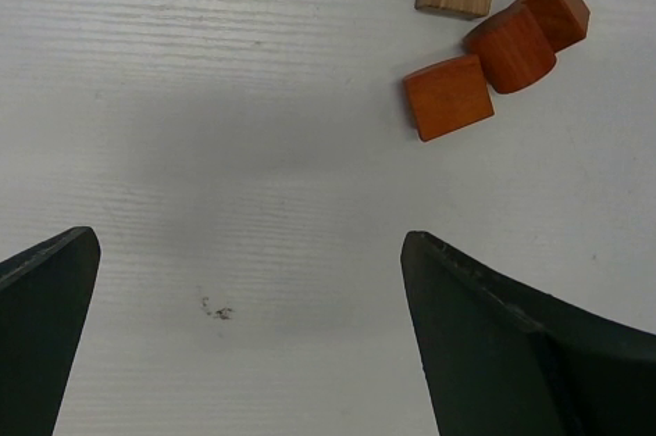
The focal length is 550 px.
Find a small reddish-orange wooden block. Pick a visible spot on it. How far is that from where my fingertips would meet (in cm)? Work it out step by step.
Where the fingertips would meet: at (249, 241), depth ≈ 14.9 cm
Small reddish-orange wooden block: at (449, 100), depth ≈ 24.1 cm
Forward = object depth − fingertip depth = 24.1 − 14.9 = 9.2 cm
Right of the fingertips ≈ 8.6 cm
Down from the fingertips ≈ -5.2 cm
Distance = √(forward² + right² + down²) = √(9.2² + 8.6² + (-5.2)²) = 13.6 cm
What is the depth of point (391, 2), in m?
0.25
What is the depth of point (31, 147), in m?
0.24
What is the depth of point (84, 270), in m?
0.14
